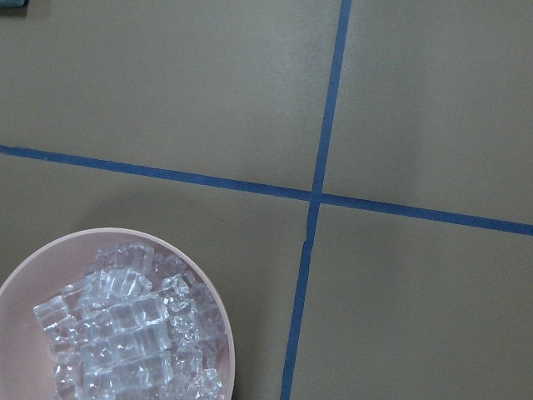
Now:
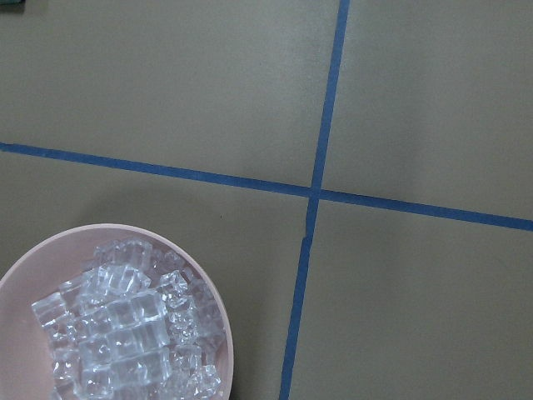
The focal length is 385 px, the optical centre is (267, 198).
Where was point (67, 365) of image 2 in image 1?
[69, 368]
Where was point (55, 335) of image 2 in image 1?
[57, 338]
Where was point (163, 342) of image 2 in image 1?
[165, 346]
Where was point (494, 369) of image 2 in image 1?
[494, 373]
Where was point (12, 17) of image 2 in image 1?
[14, 20]
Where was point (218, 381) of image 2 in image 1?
[219, 384]
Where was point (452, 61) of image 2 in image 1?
[452, 66]
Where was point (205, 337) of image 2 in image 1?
[206, 341]
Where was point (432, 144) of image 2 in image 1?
[433, 149]
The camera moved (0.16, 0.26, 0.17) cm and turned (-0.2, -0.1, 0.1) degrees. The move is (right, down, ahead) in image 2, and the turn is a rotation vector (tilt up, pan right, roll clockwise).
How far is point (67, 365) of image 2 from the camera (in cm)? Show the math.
Match in image 1: (69, 368)
Lens distortion: small
Without the rotation = (69, 368) rotated by (0.2, 0.1, -0.1) degrees = (70, 367)
Disparity in x = 70 - 67 = 3 px, too small to triangulate
Depth by eye ≈ 33.9 cm
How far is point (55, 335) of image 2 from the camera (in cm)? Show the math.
Match in image 1: (57, 338)
Lens distortion: small
Without the rotation = (57, 338) rotated by (0.2, 0.1, -0.1) degrees = (58, 337)
Disparity in x = 58 - 55 = 3 px, too small to triangulate
Depth by eye ≈ 34.5 cm
